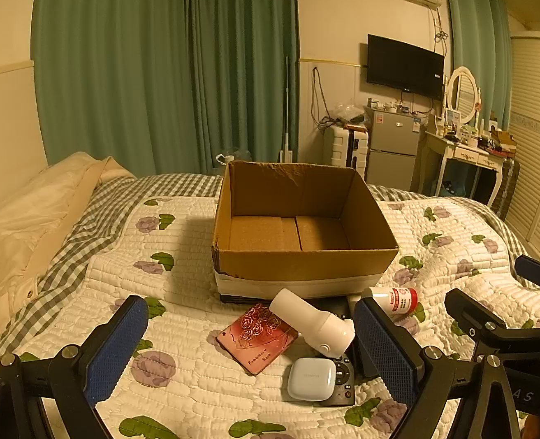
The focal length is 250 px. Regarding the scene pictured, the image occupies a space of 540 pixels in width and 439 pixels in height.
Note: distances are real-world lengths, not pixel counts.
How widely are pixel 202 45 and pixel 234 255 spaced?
222.8cm

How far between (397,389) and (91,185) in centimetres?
71.3

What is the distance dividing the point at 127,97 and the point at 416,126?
191.0 cm

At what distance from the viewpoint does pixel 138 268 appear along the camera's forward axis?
13.03 inches

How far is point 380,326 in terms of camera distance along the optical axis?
0.280ft

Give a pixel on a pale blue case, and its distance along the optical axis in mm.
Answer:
(311, 378), 217 mm

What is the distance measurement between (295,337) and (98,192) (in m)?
0.569

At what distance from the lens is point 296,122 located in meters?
2.053

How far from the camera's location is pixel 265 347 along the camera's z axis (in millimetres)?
250

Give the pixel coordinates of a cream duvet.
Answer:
(12,233)

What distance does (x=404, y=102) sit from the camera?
5.838ft

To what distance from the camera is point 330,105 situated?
1930 mm

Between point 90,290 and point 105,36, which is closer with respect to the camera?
point 90,290

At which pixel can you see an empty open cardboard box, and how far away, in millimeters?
(302, 264), 266 millimeters

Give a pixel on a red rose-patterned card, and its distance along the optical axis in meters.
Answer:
(257, 337), 0.260 meters

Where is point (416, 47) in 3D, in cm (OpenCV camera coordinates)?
(125.4, -143.0, 148.2)

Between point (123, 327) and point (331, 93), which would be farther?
point (331, 93)

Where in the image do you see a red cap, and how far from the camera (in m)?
(414, 301), 0.284 m

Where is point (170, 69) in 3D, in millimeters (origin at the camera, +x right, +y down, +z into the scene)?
(-699, -1098, 1504)

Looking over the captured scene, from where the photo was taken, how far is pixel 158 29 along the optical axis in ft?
4.026

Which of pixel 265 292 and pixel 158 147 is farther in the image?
pixel 158 147

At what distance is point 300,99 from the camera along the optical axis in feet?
6.398
